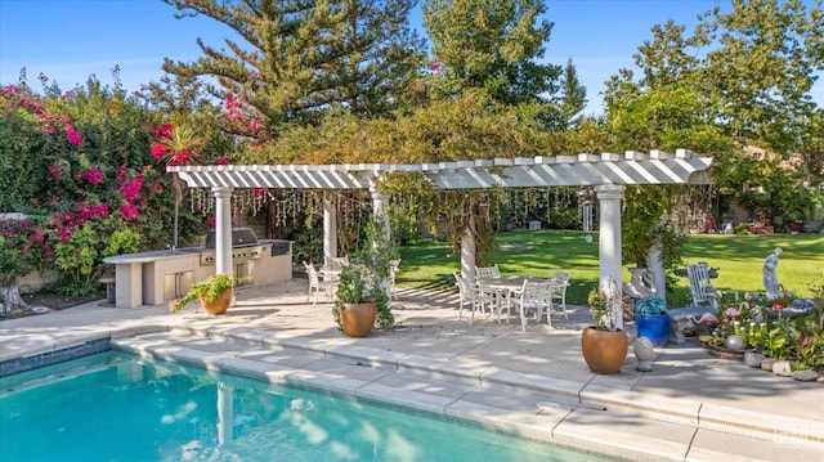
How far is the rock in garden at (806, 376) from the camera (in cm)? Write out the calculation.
Edges: (790, 375), (819, 375)
True span ≈ 29.3 cm
Apparent span = 819 - 790 = 29 px
Focal length ≈ 570 px
Depth = focal length × true span / apparent span = 570 × 29.3 / 29 = 575.9 cm
